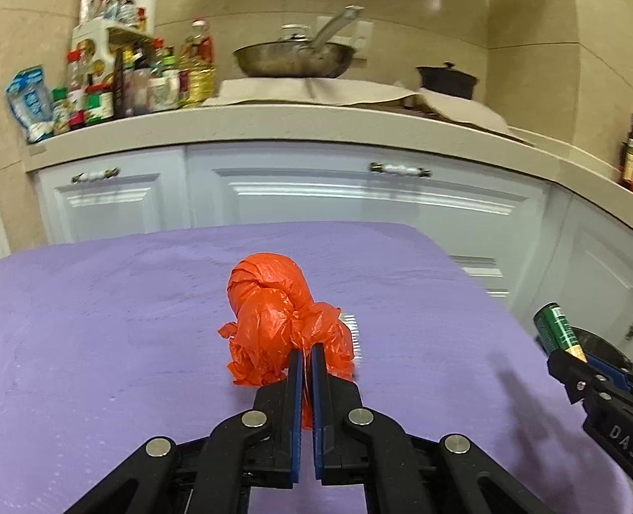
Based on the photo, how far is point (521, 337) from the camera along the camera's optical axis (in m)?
0.26

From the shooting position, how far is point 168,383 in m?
0.19

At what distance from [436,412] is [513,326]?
15.6cm

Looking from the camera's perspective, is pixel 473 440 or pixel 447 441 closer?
pixel 447 441

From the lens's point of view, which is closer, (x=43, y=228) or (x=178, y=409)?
(x=178, y=409)

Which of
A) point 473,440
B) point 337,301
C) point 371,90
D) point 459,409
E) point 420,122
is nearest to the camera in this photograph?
point 473,440

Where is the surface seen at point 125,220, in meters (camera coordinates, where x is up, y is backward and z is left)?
(0.083, -0.547, 0.392)

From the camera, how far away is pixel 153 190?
1.739 ft

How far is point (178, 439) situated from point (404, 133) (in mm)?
541

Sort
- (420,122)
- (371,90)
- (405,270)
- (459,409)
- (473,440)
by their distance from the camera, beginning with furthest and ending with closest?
(371,90)
(420,122)
(405,270)
(459,409)
(473,440)

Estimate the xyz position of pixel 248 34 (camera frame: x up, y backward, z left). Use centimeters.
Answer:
(77.9, -84.8, 22.4)

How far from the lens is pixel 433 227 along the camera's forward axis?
61.5 cm

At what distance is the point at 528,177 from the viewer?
1.830ft

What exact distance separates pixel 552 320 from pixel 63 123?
0.83 meters

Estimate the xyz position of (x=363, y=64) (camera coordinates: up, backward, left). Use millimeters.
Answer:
(682, -924, -168)

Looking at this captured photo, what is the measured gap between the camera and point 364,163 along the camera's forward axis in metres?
0.54

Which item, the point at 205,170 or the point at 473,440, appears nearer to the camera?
the point at 473,440

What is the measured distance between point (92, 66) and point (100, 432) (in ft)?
2.67

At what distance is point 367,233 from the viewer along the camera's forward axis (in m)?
0.44

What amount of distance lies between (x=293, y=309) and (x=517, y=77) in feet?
3.75

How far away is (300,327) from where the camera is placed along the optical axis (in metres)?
0.13

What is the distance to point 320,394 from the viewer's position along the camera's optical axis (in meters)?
0.09

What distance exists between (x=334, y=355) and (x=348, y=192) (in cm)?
48.1
